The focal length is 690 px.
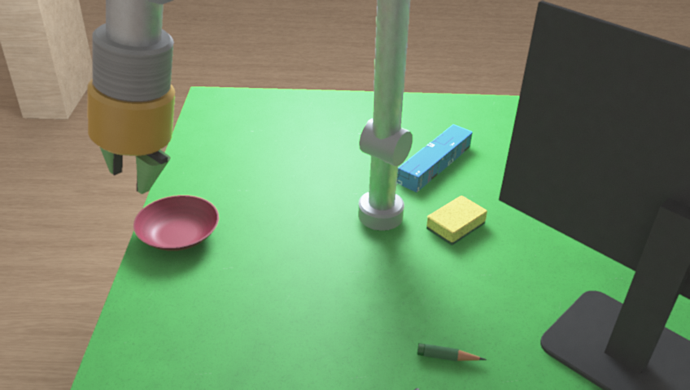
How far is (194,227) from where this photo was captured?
3.954 ft

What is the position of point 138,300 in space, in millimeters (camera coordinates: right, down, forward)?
(-321, 164, 1069)

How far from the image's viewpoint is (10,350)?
5.897 ft

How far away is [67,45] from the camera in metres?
2.695

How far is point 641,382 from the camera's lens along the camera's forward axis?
37.60 inches

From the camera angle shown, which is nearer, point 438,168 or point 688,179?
point 688,179

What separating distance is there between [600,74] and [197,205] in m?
0.714

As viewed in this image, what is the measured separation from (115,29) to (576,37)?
0.548 meters

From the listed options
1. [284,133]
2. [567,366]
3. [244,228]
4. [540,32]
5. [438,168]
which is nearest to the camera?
[540,32]

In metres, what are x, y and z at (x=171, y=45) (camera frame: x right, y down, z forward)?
(-0.156, -0.135, 0.617)

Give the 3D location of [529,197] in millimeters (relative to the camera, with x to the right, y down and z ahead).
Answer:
(270, 4, 1005)

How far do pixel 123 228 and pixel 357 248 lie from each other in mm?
1258

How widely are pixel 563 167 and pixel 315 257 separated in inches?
17.16

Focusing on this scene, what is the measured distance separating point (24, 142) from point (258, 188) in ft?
5.433

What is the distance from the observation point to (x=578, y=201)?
3.106 feet

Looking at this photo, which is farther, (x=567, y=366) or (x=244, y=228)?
(x=244, y=228)

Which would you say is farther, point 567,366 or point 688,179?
point 567,366

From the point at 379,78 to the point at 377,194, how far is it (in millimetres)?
224

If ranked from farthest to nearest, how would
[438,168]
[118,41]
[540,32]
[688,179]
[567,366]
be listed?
[438,168]
[567,366]
[540,32]
[688,179]
[118,41]

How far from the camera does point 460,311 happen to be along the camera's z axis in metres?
1.067

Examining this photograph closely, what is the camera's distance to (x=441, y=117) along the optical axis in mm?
1539

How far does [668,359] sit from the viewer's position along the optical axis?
989 mm

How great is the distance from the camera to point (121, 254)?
6.900 feet
